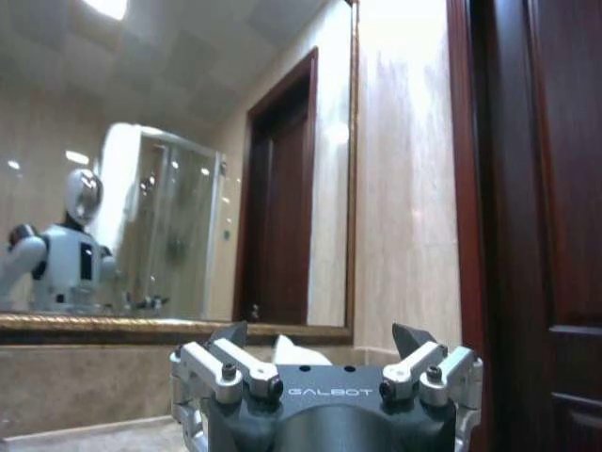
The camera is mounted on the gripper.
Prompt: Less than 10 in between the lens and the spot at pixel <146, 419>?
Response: No

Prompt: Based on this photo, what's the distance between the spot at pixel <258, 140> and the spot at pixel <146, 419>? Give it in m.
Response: 1.539 m

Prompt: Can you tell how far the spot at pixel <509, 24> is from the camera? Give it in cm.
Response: 100.1 cm

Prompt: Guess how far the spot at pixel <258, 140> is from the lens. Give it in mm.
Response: 2004 mm

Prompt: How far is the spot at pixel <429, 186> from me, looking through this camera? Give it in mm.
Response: 1032 mm

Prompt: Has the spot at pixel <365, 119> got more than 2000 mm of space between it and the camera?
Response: No

